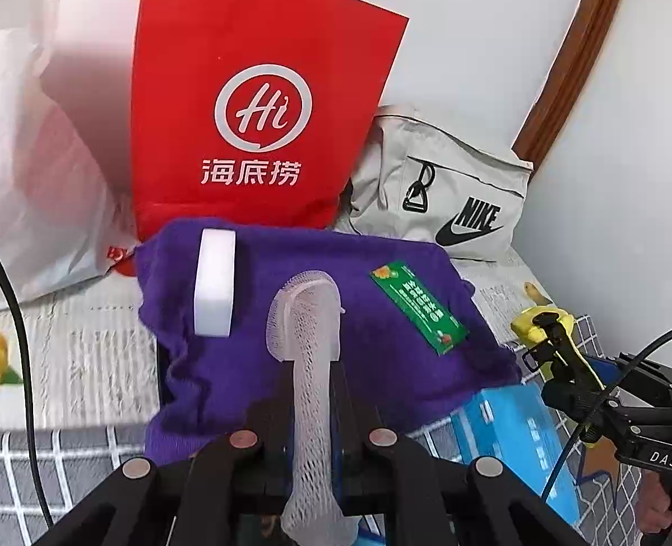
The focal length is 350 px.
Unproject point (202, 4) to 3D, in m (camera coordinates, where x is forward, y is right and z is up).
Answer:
(0.181, -0.092, 0.199)

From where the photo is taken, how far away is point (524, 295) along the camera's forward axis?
20.32 inches

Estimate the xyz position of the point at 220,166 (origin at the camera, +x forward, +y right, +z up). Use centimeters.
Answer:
(29.5, -10.5, 9.9)

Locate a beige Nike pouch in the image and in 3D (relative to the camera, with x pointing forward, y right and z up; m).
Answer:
(450, 186), at (0.418, 0.148, 0.111)

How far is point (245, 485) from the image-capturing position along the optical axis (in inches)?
2.42

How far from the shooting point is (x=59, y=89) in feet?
0.79

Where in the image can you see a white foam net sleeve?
(309, 332)

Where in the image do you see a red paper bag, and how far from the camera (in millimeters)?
(258, 101), 261 millimeters

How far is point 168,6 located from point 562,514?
510mm

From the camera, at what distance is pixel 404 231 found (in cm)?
42.7

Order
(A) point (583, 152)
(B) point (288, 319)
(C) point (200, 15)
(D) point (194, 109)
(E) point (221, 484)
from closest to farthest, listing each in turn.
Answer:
1. (E) point (221, 484)
2. (B) point (288, 319)
3. (C) point (200, 15)
4. (D) point (194, 109)
5. (A) point (583, 152)

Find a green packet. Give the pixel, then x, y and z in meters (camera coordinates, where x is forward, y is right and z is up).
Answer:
[418,312], at (0.376, 0.092, -0.044)

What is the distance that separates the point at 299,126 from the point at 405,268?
0.706 feet

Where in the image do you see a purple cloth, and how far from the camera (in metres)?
(371, 355), 0.322 metres

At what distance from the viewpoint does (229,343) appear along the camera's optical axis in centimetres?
27.7

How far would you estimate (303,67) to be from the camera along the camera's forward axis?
0.25 meters

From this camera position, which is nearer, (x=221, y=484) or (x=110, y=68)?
(x=221, y=484)

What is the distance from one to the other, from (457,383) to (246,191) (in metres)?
0.29

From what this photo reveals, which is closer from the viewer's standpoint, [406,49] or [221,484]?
[221,484]

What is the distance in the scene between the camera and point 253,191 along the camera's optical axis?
0.33 m

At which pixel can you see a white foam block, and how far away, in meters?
[216,281], 0.253 meters

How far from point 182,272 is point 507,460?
327 millimetres

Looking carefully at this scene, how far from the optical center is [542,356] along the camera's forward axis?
0.17 metres
